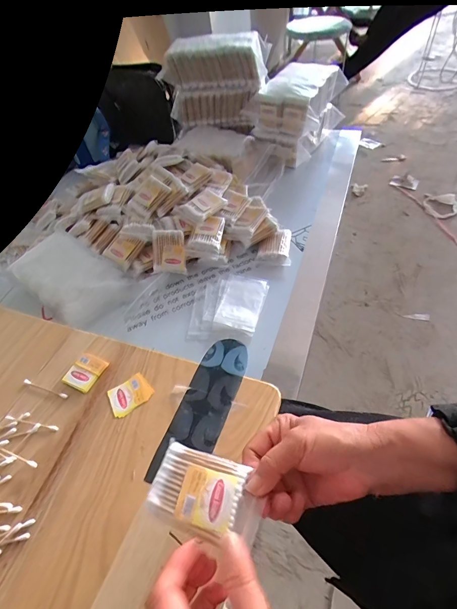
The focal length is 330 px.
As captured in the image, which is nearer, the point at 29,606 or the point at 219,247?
the point at 29,606

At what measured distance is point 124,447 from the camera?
371 mm

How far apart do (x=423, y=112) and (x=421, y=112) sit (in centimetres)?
2.5

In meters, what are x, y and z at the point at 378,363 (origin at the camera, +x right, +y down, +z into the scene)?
(0.436, 0.171, 0.955)

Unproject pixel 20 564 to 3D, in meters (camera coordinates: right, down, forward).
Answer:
(-0.196, 0.246, 0.311)

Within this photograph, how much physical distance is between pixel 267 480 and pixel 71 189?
0.782m

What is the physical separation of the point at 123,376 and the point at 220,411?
0.453 feet

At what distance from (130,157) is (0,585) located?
70.5 cm

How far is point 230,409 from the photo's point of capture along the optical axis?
385 millimetres

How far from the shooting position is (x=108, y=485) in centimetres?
34.7

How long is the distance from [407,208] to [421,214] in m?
0.061

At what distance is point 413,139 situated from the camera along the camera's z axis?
5.921 feet

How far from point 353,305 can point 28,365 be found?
963 mm

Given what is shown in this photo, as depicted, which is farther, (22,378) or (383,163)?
(383,163)

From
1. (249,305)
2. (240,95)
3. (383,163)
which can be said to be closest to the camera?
(249,305)

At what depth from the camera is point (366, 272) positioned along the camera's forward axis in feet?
3.880

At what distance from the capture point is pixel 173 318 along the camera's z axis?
55.1cm

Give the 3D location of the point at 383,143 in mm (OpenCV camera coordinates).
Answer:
(824, -856, 1750)

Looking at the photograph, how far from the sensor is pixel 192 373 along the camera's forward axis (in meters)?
0.421

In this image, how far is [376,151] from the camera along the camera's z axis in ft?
5.560

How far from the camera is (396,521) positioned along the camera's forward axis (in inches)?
11.53

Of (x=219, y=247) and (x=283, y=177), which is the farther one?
(x=283, y=177)

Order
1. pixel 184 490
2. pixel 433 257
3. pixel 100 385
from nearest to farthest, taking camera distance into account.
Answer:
pixel 184 490 → pixel 100 385 → pixel 433 257
